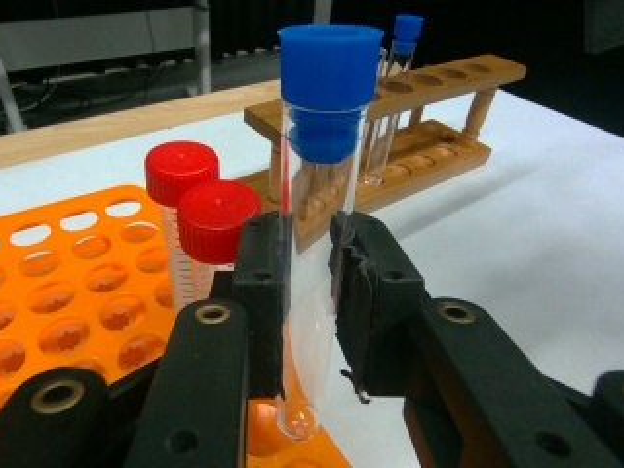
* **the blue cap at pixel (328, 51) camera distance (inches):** 2.2
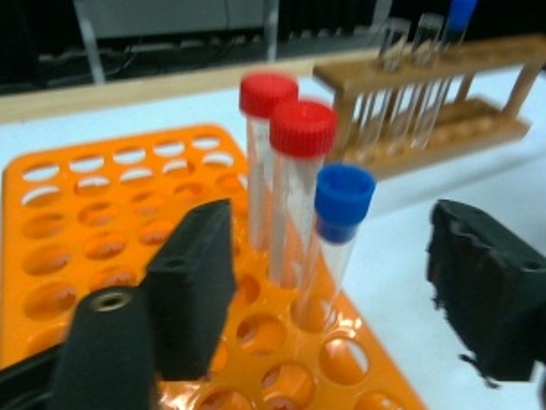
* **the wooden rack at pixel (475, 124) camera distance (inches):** 14.3
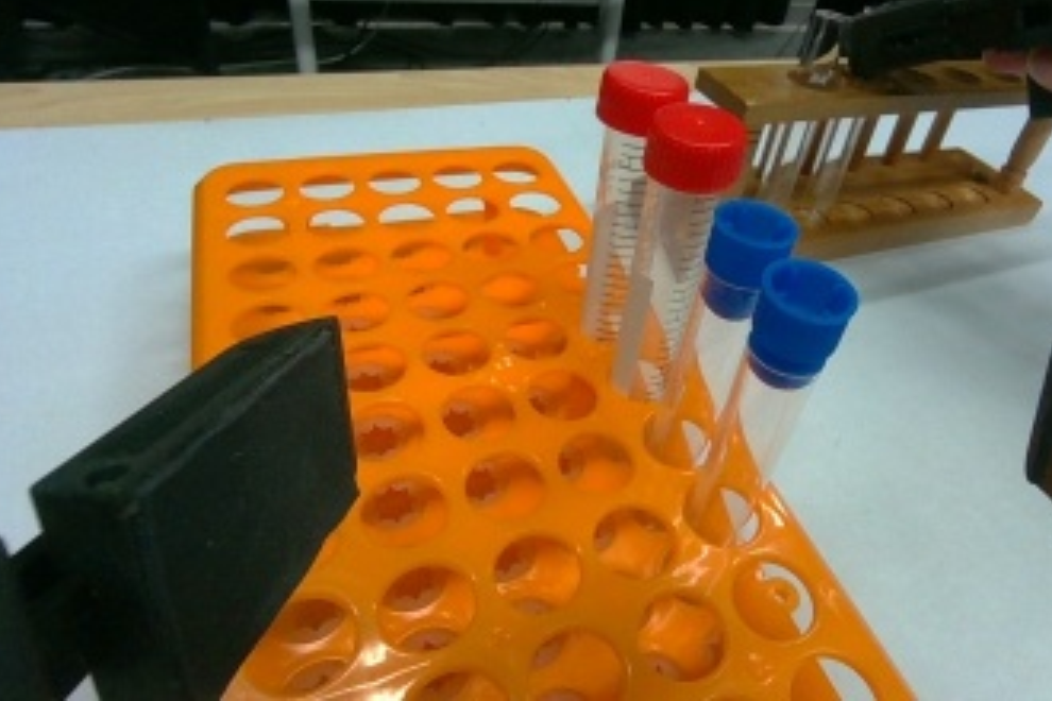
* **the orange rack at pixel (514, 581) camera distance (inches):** 5.8
